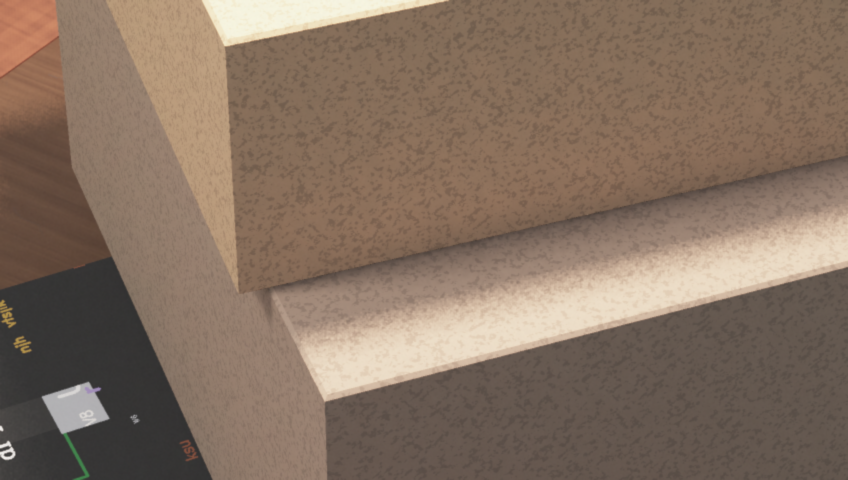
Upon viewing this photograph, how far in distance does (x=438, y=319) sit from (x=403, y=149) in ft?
0.10

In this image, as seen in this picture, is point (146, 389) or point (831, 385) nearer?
point (831, 385)

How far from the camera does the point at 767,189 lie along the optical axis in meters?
0.56

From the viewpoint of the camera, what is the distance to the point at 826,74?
55.6 cm

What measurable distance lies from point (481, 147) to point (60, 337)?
0.17m

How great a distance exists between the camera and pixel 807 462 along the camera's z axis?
0.58m

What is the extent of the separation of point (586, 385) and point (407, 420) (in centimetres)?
3.5

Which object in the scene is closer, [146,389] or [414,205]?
[414,205]

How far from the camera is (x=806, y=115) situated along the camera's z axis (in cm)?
56.1

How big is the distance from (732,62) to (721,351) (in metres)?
0.05

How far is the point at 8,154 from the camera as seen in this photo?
0.75 metres

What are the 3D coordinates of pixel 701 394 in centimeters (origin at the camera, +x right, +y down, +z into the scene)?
(5.2, 2.9, 55.7)

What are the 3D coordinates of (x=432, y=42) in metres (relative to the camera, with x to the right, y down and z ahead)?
(0.001, -0.035, 0.519)

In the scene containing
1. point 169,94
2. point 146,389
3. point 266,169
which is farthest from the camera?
point 146,389

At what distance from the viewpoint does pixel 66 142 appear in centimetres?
75.0

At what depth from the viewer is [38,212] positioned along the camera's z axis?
0.73 meters

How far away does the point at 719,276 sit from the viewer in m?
0.55

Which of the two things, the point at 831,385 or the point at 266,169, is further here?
the point at 831,385

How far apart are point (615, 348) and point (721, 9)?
0.212ft

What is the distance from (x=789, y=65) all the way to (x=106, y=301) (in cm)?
20.2

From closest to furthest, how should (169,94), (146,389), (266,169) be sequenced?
(266,169)
(169,94)
(146,389)

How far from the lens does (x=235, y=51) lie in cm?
50.6

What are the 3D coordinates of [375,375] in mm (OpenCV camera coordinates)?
(-9, 24, 526)
